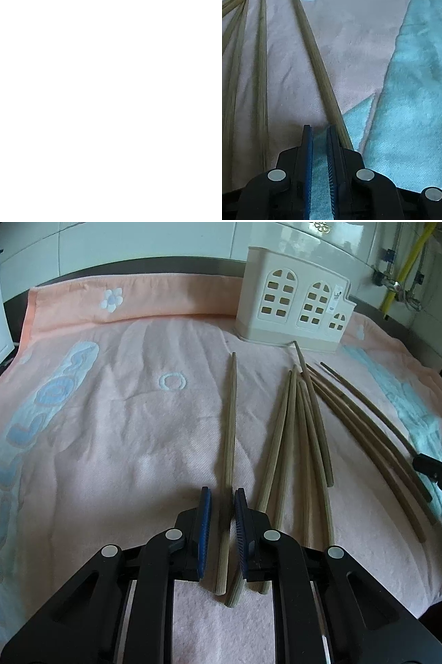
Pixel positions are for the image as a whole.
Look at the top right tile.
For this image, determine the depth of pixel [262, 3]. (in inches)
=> About 8.3 in.
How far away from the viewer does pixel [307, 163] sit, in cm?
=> About 8.9 cm.
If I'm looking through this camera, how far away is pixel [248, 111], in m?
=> About 0.139 m.
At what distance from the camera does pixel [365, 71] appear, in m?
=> About 0.162 m.
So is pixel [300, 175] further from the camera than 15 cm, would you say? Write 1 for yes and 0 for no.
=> 0
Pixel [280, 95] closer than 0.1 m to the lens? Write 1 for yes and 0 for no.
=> 0
